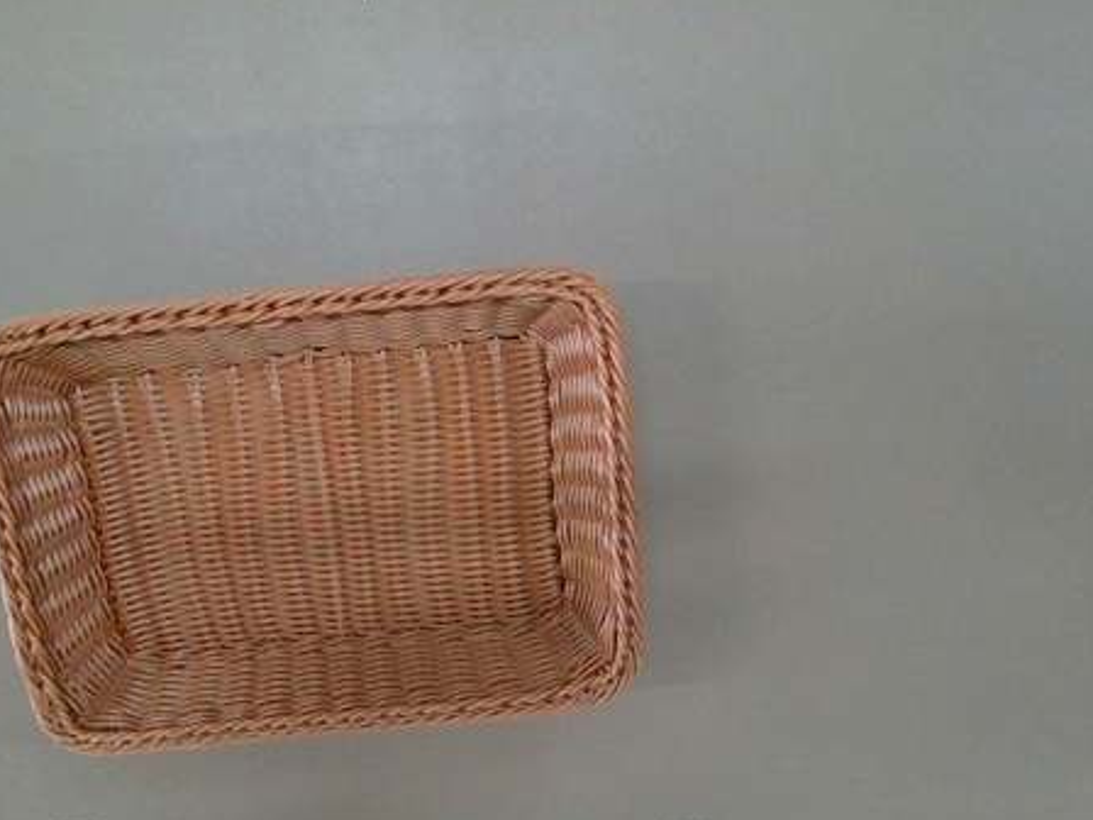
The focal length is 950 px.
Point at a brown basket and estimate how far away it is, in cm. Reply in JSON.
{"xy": [306, 511], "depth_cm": 56.3}
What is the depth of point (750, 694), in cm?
59.8
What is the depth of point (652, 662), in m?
0.59
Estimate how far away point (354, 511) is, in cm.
56.4
